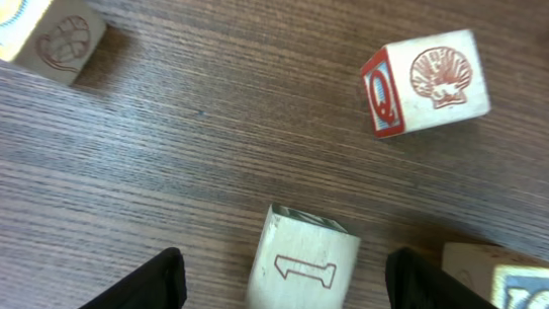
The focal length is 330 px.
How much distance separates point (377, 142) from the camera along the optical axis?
13.4 cm

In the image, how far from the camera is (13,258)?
131 millimetres

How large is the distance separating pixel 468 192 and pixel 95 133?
155 mm

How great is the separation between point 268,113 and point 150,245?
70 mm

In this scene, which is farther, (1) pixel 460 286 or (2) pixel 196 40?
(2) pixel 196 40

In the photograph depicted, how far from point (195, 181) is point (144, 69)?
1.99 inches

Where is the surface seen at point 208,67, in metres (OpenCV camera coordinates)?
(-0.027, -0.036, 0.136)

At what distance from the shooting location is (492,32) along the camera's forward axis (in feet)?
0.448

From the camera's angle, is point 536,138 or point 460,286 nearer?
point 460,286

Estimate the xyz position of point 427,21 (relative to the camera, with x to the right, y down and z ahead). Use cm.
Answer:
(6.6, -5.7, 13.6)

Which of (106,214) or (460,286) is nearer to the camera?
(460,286)

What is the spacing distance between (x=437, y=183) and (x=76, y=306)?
15.2 centimetres

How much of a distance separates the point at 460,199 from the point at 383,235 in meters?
0.037

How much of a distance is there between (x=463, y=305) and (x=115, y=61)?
0.142 metres

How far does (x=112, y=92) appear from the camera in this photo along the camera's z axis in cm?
13.5

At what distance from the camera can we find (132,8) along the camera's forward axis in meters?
0.137

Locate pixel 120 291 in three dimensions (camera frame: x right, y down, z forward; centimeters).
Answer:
(-3.1, 2.8, 6.9)

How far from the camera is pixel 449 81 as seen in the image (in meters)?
0.104

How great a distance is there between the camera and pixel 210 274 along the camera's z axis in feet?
0.434

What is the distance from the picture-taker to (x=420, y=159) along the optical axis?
13.4 centimetres

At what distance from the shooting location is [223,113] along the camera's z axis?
0.135 metres
